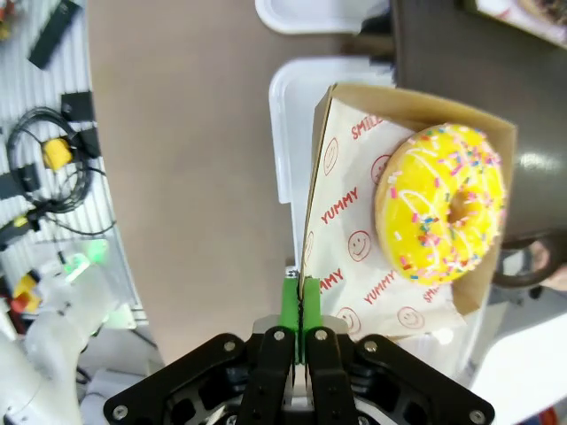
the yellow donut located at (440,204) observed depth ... 137 mm
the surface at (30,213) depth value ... 546 mm
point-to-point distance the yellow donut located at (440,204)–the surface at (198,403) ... 129 mm
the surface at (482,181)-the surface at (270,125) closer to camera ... the surface at (482,181)
